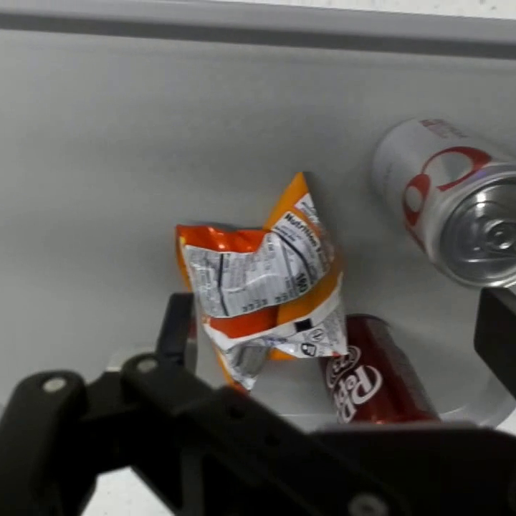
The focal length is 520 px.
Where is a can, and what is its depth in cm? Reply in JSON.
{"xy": [474, 203], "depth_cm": 21.5}
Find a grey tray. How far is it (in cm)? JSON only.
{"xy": [92, 122], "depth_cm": 29.4}
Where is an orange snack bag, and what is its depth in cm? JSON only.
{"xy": [260, 273], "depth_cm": 27.8}
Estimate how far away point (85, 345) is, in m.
0.365
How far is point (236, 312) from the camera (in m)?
0.284
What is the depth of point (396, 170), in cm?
27.2
